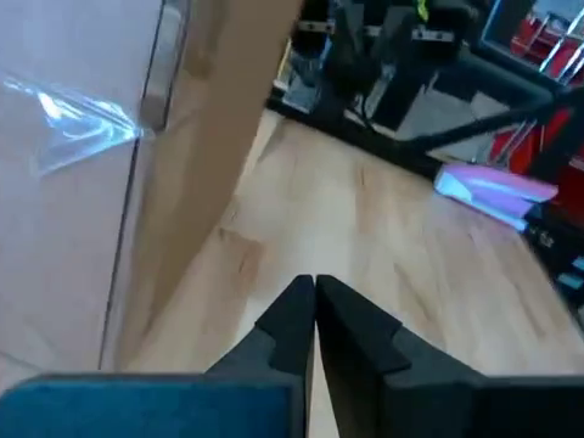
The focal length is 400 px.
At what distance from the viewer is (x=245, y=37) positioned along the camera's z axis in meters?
0.181

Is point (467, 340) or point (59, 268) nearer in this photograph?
point (59, 268)

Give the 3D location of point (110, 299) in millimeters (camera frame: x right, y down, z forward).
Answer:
(-79, 35, 167)

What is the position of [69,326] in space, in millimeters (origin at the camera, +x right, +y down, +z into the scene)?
(-104, 50, 179)

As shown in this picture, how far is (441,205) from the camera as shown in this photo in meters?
0.628

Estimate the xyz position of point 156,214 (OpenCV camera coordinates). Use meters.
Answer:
(-0.057, -0.002, 0.164)

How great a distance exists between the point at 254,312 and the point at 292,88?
1.511 ft

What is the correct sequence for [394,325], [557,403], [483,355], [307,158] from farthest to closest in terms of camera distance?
[307,158] > [483,355] > [394,325] > [557,403]

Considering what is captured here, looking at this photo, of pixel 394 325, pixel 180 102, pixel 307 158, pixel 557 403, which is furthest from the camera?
pixel 307 158

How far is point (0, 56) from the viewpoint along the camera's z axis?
0.120 m

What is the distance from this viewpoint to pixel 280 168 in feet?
1.726

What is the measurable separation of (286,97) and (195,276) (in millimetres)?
443

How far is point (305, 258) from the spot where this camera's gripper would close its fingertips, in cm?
28.2

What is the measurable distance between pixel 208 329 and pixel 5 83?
0.204 m

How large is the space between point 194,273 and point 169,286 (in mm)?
52

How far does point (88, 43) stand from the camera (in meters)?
0.113

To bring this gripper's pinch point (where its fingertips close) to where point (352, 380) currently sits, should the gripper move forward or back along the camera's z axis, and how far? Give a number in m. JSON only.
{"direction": "back", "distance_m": 0.037}

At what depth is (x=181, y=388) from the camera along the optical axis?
0.034 metres

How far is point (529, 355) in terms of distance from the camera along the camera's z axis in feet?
1.308

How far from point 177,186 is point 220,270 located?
0.168 metres

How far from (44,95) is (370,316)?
12.2cm

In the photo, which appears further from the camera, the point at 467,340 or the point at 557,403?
the point at 467,340

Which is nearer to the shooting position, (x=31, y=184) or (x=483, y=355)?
(x=31, y=184)

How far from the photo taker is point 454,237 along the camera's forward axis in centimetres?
55.0

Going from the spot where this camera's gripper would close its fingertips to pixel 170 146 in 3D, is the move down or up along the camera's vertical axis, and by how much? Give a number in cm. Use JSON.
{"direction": "up", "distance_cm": 4.7}

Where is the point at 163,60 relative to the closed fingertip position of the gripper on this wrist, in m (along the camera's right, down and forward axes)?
(-0.045, -0.067, 0.005)

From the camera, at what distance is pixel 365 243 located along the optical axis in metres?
0.454
